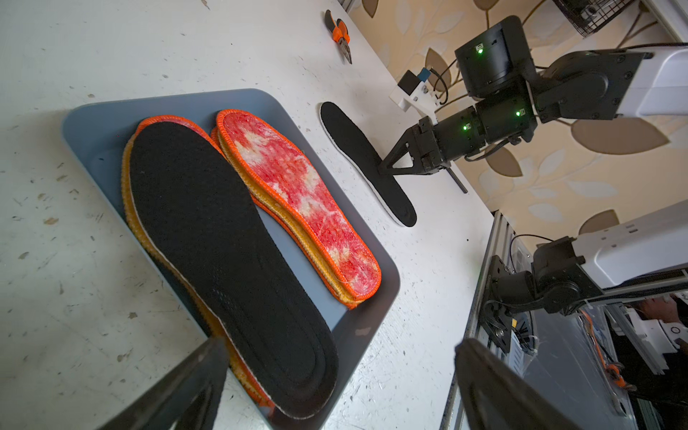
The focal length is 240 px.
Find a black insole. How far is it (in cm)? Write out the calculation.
Position in the image: (197, 211)
Opposite edges: (139, 134), (332, 390)
Apparent size = sqrt((332 - 139)^2 + (390 - 134)^2) = 321 px
Physical size: about 23.3 cm
Distance from the camera = focal length * physical size / apparent size = 240 * 23.3 / 321 = 17.4 cm
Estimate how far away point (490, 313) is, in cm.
40.6
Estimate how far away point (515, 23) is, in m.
0.266
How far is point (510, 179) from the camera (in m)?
0.647
